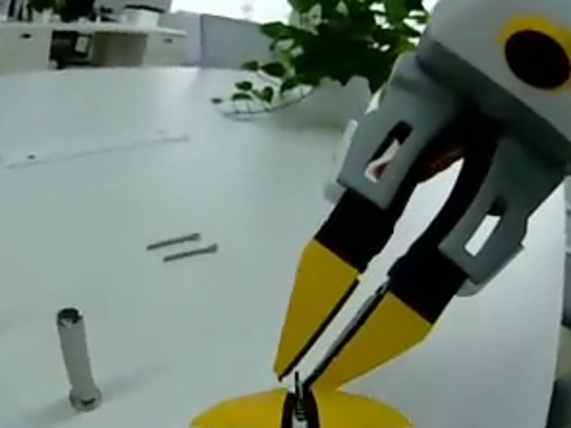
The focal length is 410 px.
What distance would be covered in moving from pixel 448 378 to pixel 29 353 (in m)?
0.29

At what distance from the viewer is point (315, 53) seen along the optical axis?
2.707 feet

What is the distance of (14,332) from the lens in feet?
0.70

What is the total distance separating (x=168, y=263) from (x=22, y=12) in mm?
3546

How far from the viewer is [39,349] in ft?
0.69

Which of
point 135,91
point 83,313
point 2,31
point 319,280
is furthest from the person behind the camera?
point 2,31

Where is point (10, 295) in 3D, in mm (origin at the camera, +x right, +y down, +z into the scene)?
(-196, 59, 240)

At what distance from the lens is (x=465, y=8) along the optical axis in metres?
0.10

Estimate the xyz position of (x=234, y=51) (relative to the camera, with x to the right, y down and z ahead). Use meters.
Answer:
(-0.195, -0.620, 1.465)

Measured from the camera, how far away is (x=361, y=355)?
0.13 metres

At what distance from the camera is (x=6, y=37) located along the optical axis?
80.43 inches

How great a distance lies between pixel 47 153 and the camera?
0.46 metres

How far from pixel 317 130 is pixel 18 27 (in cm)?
244.2

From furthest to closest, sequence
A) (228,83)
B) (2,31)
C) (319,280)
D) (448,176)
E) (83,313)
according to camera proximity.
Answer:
(2,31) > (228,83) > (448,176) > (83,313) > (319,280)

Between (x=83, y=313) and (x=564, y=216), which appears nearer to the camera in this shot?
(x=83, y=313)

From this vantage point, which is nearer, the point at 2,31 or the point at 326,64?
the point at 326,64

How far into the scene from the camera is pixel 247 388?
0.758 feet

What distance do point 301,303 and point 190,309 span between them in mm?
171

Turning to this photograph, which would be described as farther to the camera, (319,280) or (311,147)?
(311,147)

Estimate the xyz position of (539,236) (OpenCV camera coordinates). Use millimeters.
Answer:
(426, 38, 594)

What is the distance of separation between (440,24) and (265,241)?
0.971 feet

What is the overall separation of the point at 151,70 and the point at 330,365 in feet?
3.91

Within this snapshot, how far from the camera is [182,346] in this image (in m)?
0.25
